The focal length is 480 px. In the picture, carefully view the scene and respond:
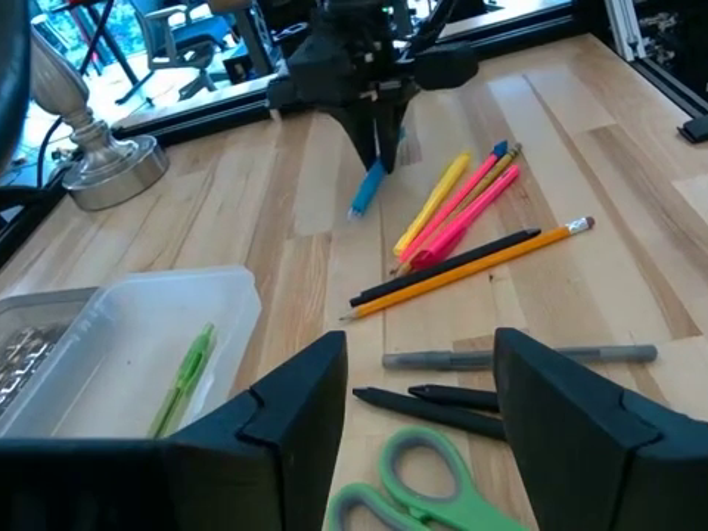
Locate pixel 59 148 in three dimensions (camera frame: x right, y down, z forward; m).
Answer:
(-0.410, -0.164, 0.687)

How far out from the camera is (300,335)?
340 mm

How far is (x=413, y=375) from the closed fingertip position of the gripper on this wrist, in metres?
0.186

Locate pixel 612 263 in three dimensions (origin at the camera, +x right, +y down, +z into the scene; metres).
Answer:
(0.171, -0.001, 0.305)

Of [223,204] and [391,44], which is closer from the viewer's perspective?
[391,44]

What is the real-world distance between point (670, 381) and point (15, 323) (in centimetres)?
49.7

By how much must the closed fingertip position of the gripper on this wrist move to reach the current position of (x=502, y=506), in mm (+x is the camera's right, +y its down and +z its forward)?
(53, 92, 108)

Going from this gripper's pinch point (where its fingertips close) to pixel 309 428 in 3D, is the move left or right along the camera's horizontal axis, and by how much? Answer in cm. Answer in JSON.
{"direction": "left", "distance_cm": 2.3}

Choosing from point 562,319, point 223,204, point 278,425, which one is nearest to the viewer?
point 278,425

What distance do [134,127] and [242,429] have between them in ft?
2.524

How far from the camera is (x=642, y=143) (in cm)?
39.2

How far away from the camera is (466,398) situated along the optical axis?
0.259 m

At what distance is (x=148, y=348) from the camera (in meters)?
0.373

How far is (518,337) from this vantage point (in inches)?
3.85

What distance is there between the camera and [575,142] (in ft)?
1.385

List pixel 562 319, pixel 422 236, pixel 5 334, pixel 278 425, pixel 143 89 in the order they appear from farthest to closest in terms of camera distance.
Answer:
pixel 143 89 → pixel 5 334 → pixel 422 236 → pixel 562 319 → pixel 278 425

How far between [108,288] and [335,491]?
0.256 metres

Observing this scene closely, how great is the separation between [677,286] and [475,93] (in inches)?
13.96

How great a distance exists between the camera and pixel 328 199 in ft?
1.533

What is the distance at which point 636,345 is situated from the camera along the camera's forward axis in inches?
10.06

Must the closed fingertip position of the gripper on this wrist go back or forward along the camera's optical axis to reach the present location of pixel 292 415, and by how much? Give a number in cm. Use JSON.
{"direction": "back", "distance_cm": 4.2}

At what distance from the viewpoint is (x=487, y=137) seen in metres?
0.470

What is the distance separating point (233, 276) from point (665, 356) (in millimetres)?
296

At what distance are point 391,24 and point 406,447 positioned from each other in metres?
0.326

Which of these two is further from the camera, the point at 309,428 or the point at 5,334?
the point at 5,334

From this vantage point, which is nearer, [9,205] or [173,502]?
[173,502]

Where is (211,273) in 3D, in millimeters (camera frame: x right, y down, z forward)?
(-113, 7, 388)
